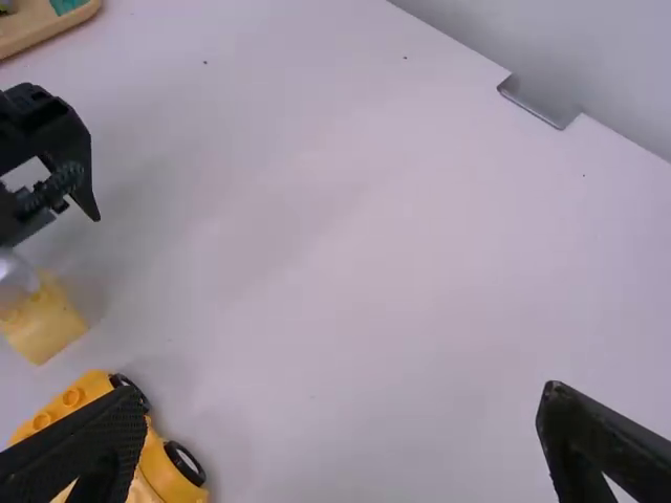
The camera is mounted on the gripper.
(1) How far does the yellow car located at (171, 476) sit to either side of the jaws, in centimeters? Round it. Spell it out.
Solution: eight centimetres to the left
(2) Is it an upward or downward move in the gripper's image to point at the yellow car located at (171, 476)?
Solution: down
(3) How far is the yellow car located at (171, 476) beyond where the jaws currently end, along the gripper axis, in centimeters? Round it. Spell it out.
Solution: five centimetres
